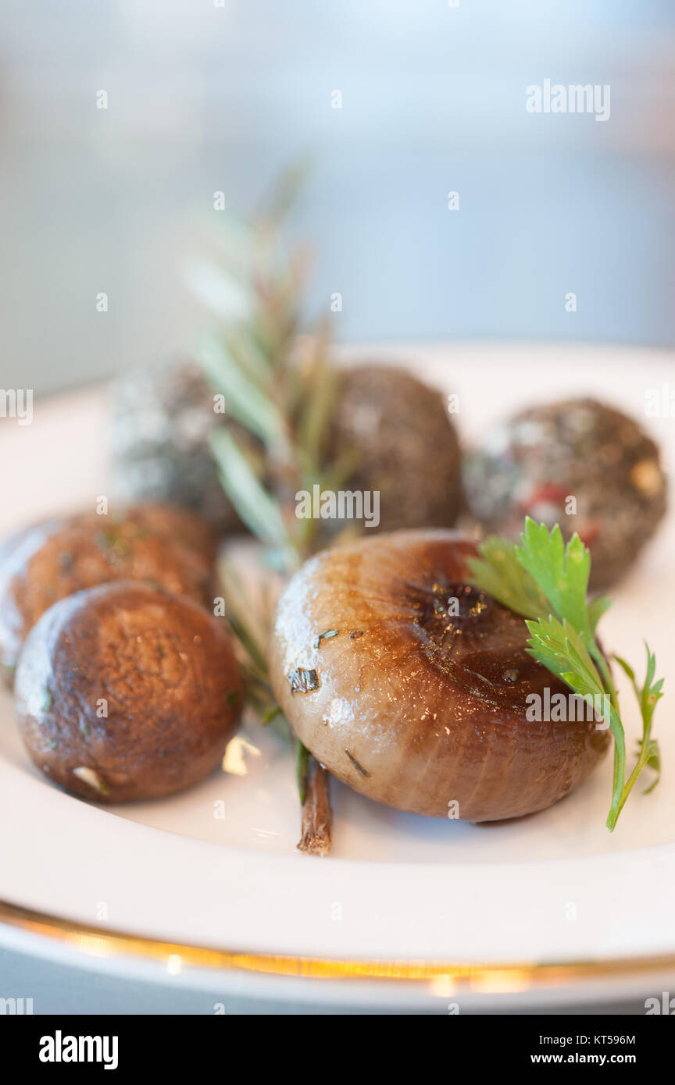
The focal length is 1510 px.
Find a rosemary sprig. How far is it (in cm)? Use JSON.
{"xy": [270, 426], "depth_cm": 26.6}
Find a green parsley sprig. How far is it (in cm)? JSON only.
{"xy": [569, 634], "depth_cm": 19.1}
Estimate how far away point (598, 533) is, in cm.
24.9
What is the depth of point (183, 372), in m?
0.276
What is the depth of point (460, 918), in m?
0.180
